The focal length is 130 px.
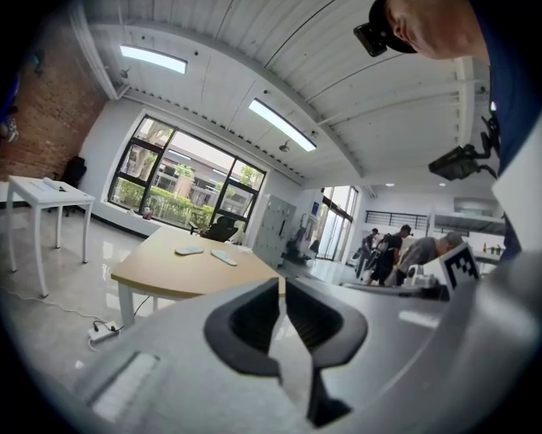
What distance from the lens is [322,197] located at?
4492mm

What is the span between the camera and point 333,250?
16.368ft

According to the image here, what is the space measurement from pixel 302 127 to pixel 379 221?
17.412 feet

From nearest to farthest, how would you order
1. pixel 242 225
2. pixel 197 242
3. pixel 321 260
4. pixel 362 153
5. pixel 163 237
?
pixel 163 237 → pixel 197 242 → pixel 362 153 → pixel 242 225 → pixel 321 260

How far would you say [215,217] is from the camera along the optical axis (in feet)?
9.988

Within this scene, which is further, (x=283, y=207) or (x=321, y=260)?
(x=321, y=260)

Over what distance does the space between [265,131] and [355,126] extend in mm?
1616

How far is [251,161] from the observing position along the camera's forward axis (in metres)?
3.136

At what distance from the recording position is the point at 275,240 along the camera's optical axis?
10.230 feet

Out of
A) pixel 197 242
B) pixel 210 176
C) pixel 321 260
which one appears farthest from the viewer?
pixel 321 260

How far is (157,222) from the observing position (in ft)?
7.471

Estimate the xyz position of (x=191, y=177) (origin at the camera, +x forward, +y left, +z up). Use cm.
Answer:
(267.8, 188.2, 92.4)

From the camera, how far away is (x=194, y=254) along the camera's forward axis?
0.813m

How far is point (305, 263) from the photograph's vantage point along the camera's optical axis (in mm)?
3914

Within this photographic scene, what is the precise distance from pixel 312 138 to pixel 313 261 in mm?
3866

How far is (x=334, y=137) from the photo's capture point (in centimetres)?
166.8

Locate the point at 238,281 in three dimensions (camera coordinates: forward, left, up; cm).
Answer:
(67.1, 18.7, -36.4)

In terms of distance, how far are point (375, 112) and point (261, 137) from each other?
7.081 ft

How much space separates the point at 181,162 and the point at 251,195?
193.5cm

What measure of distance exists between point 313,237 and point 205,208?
138.20 inches

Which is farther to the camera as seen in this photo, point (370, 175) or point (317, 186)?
point (317, 186)

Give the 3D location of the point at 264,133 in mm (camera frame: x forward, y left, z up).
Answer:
(2333, 144, 1700)

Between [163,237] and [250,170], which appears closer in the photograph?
[163,237]
